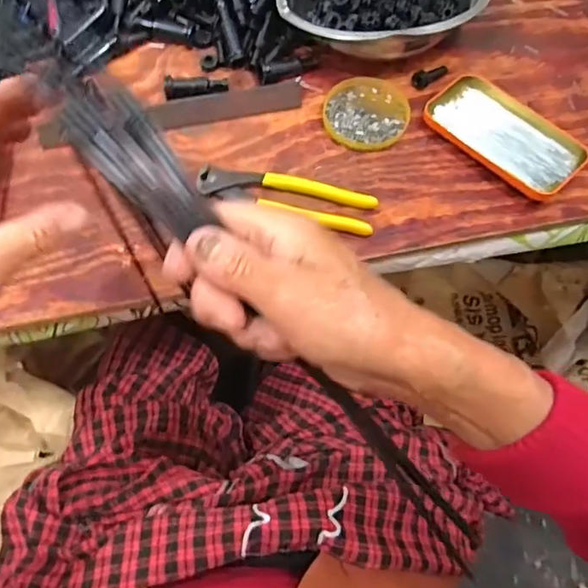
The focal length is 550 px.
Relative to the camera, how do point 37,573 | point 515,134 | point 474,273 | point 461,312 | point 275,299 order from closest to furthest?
point 275,299 < point 37,573 < point 515,134 < point 474,273 < point 461,312

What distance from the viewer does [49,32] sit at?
21.72 inches

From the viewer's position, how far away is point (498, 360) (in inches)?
10.10

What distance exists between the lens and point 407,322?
25.0 cm

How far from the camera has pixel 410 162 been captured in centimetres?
53.6

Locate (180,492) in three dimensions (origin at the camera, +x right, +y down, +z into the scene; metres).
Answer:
(-0.103, 0.177, 0.496)

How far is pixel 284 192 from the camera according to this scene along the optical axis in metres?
0.508

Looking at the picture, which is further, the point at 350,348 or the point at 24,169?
the point at 24,169

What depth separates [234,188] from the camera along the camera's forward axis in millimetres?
502

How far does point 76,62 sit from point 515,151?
0.456 metres

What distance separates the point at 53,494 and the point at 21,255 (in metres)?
0.321

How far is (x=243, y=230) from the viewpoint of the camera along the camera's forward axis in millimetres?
268

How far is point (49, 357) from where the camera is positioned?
77.1cm

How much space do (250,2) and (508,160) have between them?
318 millimetres

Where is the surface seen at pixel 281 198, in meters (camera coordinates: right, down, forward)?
(-0.013, -0.090, 0.510)

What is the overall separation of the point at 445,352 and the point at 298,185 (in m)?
0.293

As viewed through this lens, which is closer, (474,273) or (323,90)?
(323,90)

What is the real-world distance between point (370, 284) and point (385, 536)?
323 mm

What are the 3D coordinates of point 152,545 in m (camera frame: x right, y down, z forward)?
(-0.115, 0.202, 0.447)

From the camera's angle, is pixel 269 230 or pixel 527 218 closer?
pixel 269 230

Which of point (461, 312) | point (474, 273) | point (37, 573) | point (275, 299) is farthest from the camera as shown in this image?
point (461, 312)

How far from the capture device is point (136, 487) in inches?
19.93

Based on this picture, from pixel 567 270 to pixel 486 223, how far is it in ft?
2.106
